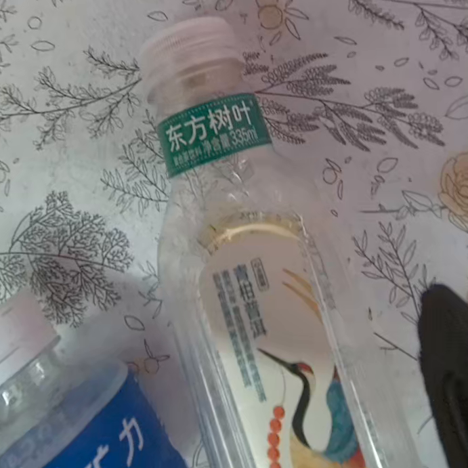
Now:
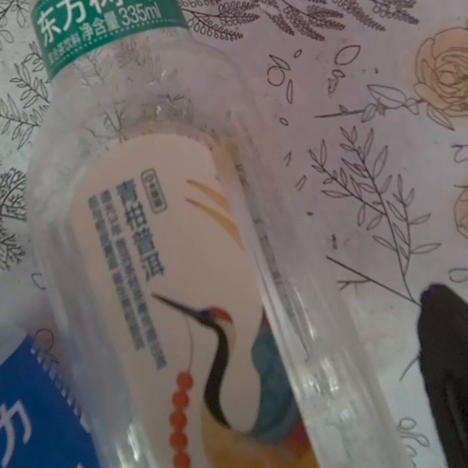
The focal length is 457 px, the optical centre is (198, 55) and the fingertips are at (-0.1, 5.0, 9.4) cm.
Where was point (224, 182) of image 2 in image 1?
[309, 273]
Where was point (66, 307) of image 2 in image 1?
[194, 352]
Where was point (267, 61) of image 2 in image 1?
[323, 163]
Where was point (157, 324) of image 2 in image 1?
[260, 370]
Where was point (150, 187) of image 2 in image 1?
[257, 272]
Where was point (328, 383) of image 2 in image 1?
[376, 423]
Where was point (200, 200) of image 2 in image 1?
[292, 285]
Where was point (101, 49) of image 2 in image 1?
[217, 161]
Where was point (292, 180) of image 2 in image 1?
[339, 261]
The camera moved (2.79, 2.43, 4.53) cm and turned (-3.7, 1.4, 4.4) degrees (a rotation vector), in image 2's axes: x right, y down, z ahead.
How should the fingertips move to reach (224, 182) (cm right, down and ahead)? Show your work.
Match in image 1: (309, 273)
Lens distortion: small
Without the rotation = (309, 273) rotated by (3.7, -1.4, -4.4) degrees = (309, 228)
Shift in x = 309 − 224 = 85 px
Pixels from centre = 309 − 198 = 111 px
Depth = (focal length × move right − pixels from centre × move ahead) ÷ shift = (457 × 2.79 − 111 × 4.53) ÷ 85 = (1275.03 − 502.83) ÷ 85 = 772.2 ÷ 85 = 9.1 cm
Right of the camera = (x − centre x) × depth ÷ focal length = (224 − 198) × 9.1 ÷ 457 = 0.5 cm
Down from the camera = (y − centre y) × depth ÷ focal length = (182 − 55) × 9.1 ÷ 457 = 2.5 cm
Offset = (right, down, depth) − fingertips = (0.5, 2.5, 9.1) − (-0.1, 5.0, 9.4) = (0.6, -2.5, -0.3) cm
Would closing now pinch that exact spot? no
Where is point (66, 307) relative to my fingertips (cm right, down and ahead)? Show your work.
Match in image 1: (194, 352)
Lens distortion: small
Without the rotation = (194, 352) rotated by (3.7, -1.4, -4.4) degrees = (204, 312)
Shift in x = 204 − 66 = 138 px
Pixels from centre = 204 − 198 = 6 px
Depth = (focal length × move right − pixels from centre × move ahead) ÷ shift = (457 × 2.79 − 6 × 4.53) ÷ 138 = (1275.03 − 27.18) ÷ 138 = 1247.85 ÷ 138 = 9.0 cm
Right of the camera ≈ -2.6 cm
Down from the camera ≈ 4.7 cm
Offset = (right, down, depth) − fingertips = (-2.6, 4.7, 9.0) − (-0.1, 5.0, 9.4) = (-2.5, -0.3, -0.4) cm
Would closing now pinch that exact spot? maybe
